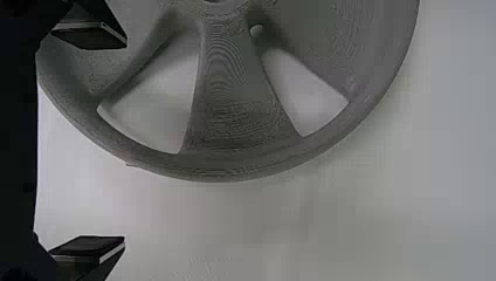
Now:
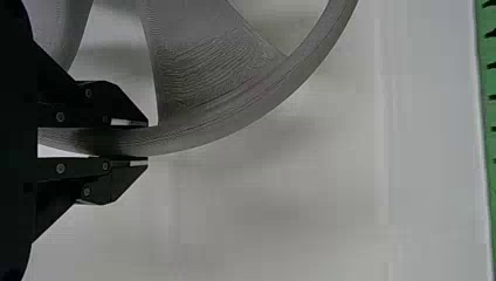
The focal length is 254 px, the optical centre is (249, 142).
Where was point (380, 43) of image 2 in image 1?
out of view
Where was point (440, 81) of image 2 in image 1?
out of view
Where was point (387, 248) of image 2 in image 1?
out of view
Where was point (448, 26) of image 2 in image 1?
out of view
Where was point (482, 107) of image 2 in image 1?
out of view
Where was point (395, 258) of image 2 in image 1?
out of view
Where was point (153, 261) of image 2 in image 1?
out of view
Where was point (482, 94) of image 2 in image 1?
out of view
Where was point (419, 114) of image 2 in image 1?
out of view
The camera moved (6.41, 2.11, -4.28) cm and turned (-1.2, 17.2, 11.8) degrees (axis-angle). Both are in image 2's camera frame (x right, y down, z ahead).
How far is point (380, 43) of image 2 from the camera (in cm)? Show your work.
Match in image 1: out of view, so can't triangulate
Depth by eye ~ 35.6 cm
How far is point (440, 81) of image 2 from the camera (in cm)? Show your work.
Match in image 1: out of view, so can't triangulate
Depth by eye ~ 38.5 cm
